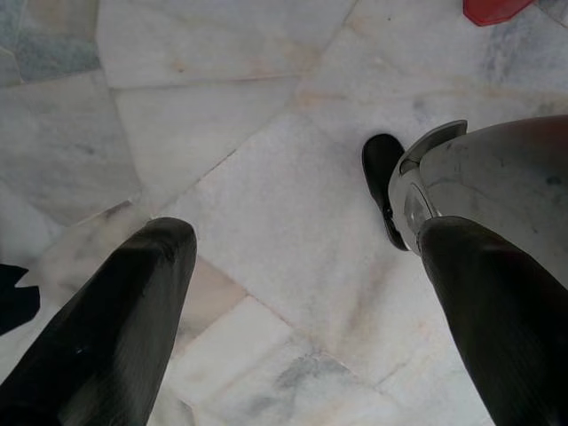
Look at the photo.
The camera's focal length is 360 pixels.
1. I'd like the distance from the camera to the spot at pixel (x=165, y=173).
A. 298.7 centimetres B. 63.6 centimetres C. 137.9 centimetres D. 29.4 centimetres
B
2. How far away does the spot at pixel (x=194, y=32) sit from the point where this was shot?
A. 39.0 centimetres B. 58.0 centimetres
B
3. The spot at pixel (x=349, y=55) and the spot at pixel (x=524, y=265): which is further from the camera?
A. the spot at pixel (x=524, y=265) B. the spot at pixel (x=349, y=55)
B
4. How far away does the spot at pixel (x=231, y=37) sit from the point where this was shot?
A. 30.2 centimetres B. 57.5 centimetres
B
